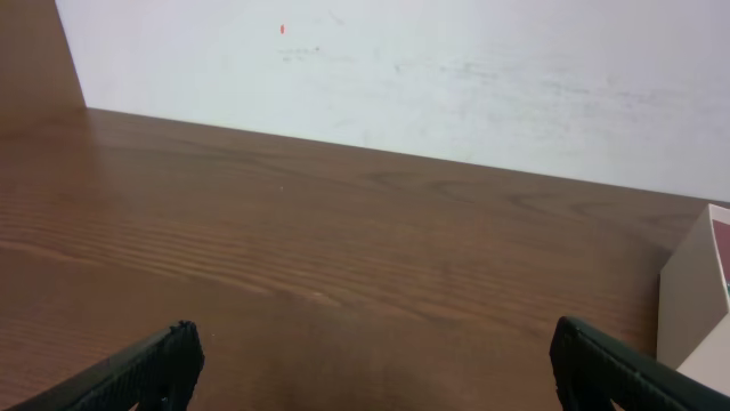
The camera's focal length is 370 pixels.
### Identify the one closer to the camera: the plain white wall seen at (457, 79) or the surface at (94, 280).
surface at (94, 280)

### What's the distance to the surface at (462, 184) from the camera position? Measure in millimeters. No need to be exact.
553

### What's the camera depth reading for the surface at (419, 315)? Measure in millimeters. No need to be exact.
326

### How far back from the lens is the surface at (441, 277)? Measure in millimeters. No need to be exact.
371

